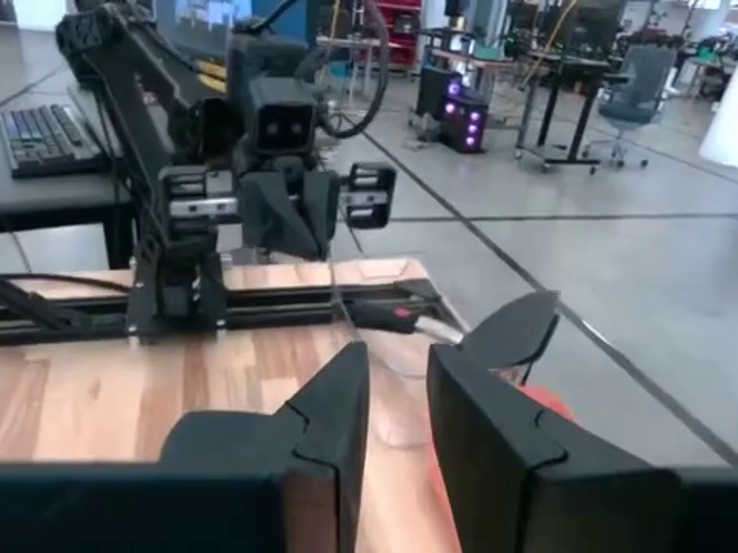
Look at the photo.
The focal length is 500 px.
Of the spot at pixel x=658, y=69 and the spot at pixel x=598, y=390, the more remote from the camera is the spot at pixel x=658, y=69.
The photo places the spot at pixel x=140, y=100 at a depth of 0.59 m.
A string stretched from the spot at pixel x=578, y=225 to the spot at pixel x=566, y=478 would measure 3.96 m.
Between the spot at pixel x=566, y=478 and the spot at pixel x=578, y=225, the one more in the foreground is the spot at pixel x=566, y=478.
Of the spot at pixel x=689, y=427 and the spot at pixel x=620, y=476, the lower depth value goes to the spot at pixel x=620, y=476.
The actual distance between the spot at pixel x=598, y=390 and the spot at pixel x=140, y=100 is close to 2.01 m.
